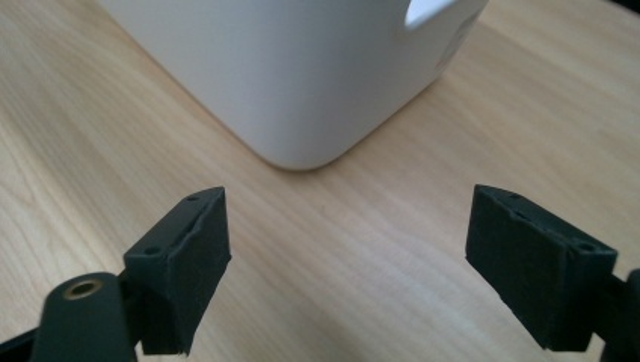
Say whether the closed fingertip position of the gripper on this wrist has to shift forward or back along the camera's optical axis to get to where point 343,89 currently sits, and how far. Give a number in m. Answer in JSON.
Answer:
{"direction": "forward", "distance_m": 0.026}

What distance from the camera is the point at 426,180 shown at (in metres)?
0.197

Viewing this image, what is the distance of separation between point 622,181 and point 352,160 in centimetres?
18.1

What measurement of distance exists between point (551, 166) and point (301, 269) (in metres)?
0.177

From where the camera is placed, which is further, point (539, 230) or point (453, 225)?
point (453, 225)

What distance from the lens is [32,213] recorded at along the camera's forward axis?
0.161 metres

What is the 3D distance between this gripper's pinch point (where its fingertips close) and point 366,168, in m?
0.087

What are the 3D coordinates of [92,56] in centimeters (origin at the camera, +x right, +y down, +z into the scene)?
(-15.0, -8.3, 21.6)

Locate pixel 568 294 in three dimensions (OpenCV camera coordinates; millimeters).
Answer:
(49, 23, 65)

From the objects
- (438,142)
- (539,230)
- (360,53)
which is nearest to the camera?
(539,230)

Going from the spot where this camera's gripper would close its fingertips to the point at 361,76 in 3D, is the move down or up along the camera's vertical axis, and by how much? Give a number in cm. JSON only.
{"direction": "up", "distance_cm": 5.1}

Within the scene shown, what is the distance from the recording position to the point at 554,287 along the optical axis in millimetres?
66

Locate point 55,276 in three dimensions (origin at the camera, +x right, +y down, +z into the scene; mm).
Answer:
(-120, 44, 148)

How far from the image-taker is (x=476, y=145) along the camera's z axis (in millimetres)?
215

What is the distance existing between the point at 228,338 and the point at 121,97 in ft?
0.519

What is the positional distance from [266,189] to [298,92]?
6.6 cm

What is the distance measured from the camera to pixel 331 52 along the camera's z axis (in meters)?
0.120

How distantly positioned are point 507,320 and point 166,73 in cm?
24.6

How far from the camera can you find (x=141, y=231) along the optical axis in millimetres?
163

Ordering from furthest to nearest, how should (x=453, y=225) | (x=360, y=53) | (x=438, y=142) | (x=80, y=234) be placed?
(x=438, y=142)
(x=453, y=225)
(x=80, y=234)
(x=360, y=53)

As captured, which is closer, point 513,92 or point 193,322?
point 193,322

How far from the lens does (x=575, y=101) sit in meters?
0.249

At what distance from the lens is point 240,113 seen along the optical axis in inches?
6.39

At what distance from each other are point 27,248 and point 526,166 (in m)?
0.279

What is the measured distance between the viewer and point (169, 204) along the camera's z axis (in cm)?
17.1

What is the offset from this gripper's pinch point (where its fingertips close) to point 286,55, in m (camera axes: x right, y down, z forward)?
(-0.021, -0.053, 0.008)

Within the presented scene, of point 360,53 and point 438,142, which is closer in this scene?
point 360,53
